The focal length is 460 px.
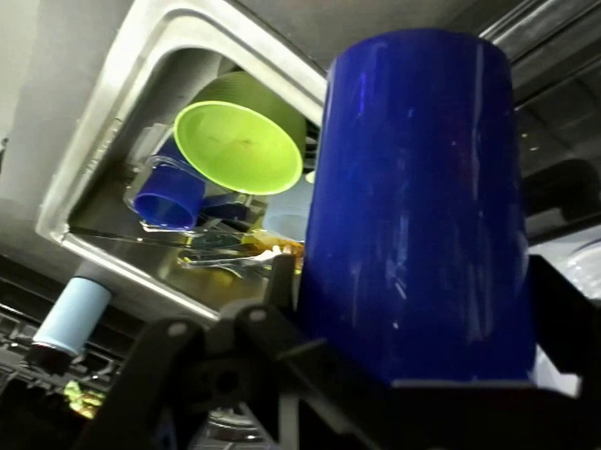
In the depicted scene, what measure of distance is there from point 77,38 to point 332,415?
0.388 m

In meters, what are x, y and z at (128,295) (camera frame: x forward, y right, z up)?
(0.796, -0.292, -0.121)

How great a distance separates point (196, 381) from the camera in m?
0.100

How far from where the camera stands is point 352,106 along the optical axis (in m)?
0.148

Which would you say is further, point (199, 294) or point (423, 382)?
point (199, 294)

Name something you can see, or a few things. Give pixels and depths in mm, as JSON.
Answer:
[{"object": "blue cup", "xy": [417, 155], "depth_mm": 131}]

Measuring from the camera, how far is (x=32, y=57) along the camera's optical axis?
40.2cm

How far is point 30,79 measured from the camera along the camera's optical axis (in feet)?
1.389

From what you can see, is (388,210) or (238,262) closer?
(388,210)

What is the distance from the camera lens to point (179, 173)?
1.872ft

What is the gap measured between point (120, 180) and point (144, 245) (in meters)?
0.119

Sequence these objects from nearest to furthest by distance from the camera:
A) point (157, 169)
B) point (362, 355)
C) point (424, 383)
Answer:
point (424, 383) → point (362, 355) → point (157, 169)

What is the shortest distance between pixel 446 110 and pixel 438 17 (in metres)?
0.181

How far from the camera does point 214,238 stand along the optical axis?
69.9cm

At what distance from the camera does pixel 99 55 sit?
1.253 ft

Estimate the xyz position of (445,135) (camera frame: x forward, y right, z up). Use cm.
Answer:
(13.2, 4.2, 2.6)

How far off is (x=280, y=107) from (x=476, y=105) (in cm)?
33.9

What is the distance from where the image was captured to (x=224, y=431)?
51.6cm
